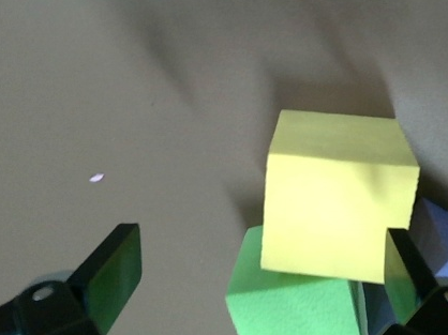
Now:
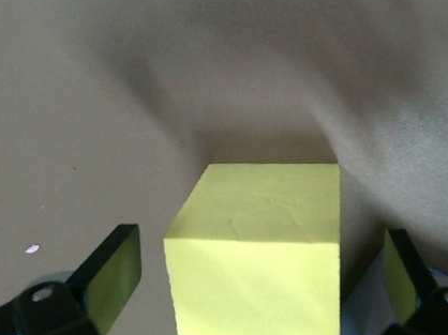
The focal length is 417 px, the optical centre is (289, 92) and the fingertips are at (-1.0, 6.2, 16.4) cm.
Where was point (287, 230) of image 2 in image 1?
[372, 156]
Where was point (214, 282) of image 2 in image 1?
[307, 195]
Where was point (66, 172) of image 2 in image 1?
[145, 107]
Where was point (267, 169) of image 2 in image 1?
[336, 117]
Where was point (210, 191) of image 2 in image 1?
[293, 127]
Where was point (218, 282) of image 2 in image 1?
[309, 195]
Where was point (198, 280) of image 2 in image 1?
[293, 193]
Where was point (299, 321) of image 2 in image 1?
[374, 236]
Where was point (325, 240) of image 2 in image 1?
[407, 164]
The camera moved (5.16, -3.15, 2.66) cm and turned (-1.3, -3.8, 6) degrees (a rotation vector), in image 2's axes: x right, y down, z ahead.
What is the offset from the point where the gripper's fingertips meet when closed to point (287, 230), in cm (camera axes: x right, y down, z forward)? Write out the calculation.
Same point in image 1: (372, 156)
Lens distortion: small
With the camera's turn undone = (372, 156) rotated by (1.3, 3.8, -6) degrees = (407, 137)
Disparity in x = 407 − 287 = 120 px
Pixels from centre = 407 − 289 = 118 px
Depth = (focal length × move right − pixels from centre × move ahead) / disparity = (417 × 5.16 − 118 × 2.66) / 120 = (2151.72 − 313.88) / 120 = 1837.84 / 120 = 15.3 cm
Right of the camera = (x − centre x) × depth / focal length = (287 − 289) × 15.3 / 417 = -0.1 cm
Down from the camera = (y − centre y) × depth / focal length = (230 − 92) × 15.3 / 417 = 5.1 cm
Offset = (right, down, depth) − fingertips = (-0.1, 5.1, 15.3) − (-1.0, 6.2, 16.4) = (0.9, -1.1, -1.1) cm
Is that point where the fingertips would close? maybe
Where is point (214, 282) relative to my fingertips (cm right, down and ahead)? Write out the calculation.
Same point in image 1: (307, 195)
Lens distortion: small
With the camera's turn undone = (307, 195) rotated by (1.3, 3.8, -6) degrees = (345, 182)
Disparity in x = 345 − 214 = 131 px
Pixels from centre = 345 − 289 = 56 px
Depth = (focal length × move right − pixels from centre × move ahead) / disparity = (417 × 5.16 − 56 × 2.66) / 131 = (2151.72 − 148.96) / 131 = 2002.76 / 131 = 15.3 cm
Right of the camera = (x − centre x) × depth / focal length = (214 − 289) × 15.3 / 417 = -2.8 cm
Down from the camera = (y − centre y) × depth / focal length = (282 − 92) × 15.3 / 417 = 7.0 cm
Offset = (right, down, depth) − fingertips = (-2.8, 7.0, 15.3) − (-1.0, 6.2, 16.4) = (-1.8, 0.8, -1.1) cm
Is that point where the fingertips would close? yes
